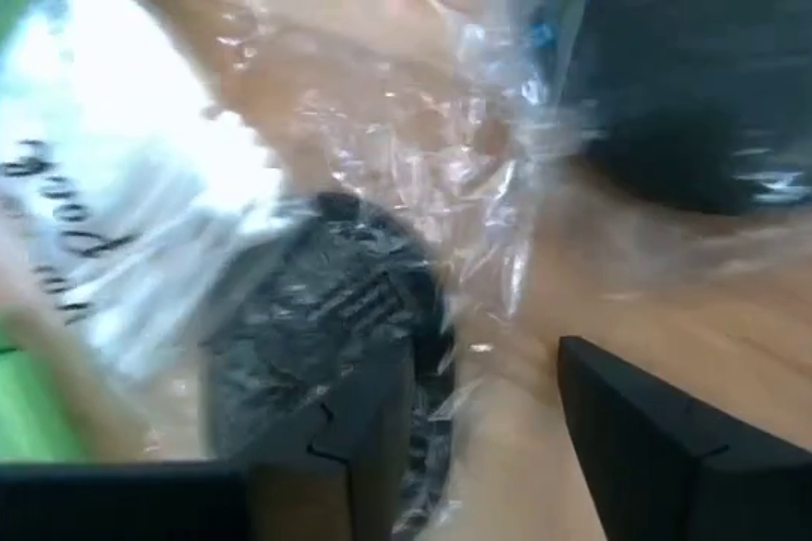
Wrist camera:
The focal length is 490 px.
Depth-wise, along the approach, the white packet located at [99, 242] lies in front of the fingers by twenty-seven millimetres.
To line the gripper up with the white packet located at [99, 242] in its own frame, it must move eighteen millimetres up.
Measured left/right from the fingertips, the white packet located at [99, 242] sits one hundred three millimetres left.
